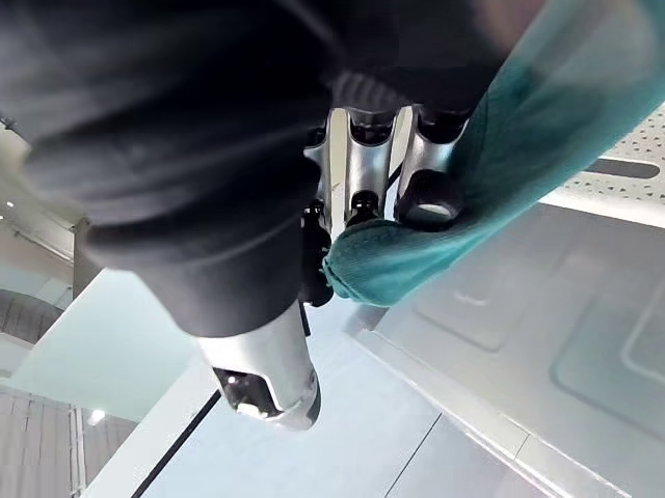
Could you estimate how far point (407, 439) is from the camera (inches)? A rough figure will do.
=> I'd say 30 inches.
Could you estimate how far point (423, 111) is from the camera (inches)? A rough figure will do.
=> I'd say 3 inches.
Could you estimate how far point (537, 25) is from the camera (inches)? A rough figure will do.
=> I'd say 3 inches.
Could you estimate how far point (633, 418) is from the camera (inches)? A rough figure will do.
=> I'd say 10 inches.
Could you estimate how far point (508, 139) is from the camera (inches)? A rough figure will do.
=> I'd say 3 inches.
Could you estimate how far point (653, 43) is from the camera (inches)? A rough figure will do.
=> I'd say 3 inches.
